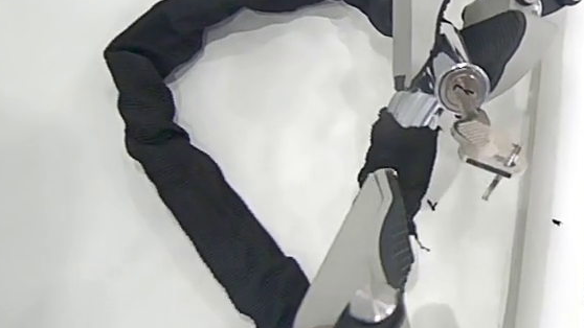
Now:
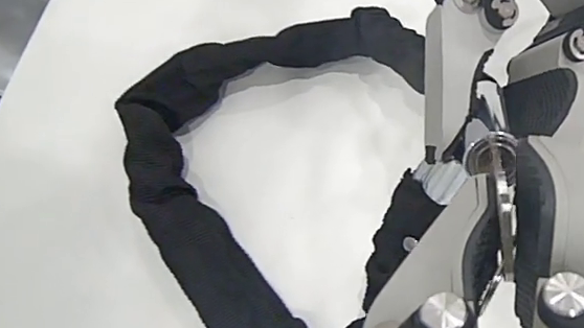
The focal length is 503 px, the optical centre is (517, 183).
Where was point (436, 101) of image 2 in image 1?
[406, 37]
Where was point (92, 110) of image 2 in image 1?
[61, 62]
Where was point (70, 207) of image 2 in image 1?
[43, 154]
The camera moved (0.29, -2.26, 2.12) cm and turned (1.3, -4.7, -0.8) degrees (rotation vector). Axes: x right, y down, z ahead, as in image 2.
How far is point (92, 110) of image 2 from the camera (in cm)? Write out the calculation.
Match in image 1: (61, 62)
Lens distortion: too large to triangulate
Estimated depth ≈ 24.9 cm
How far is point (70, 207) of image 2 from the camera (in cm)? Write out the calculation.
Match in image 1: (43, 154)
Lens distortion: too large to triangulate
Estimated depth ≈ 23.2 cm
